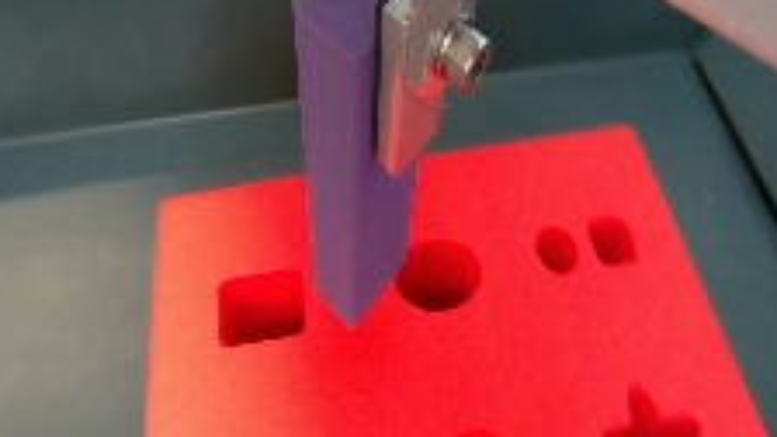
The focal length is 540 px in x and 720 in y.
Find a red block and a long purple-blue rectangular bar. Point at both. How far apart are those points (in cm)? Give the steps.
Red block: pixel (546, 435), depth: about 19.9 cm
Long purple-blue rectangular bar: pixel (362, 216), depth: about 16.6 cm
Gap across the image: about 9.2 cm
Depth gap = 19.9 - 16.6 = 3.3 cm
Total distance = sqrt(gap across the image^2 + depth gap^2) = sqrt(9.2^2 + 3.3^2) = 9.8 cm
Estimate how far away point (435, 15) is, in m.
0.114
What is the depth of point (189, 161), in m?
0.323
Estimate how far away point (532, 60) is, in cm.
34.5
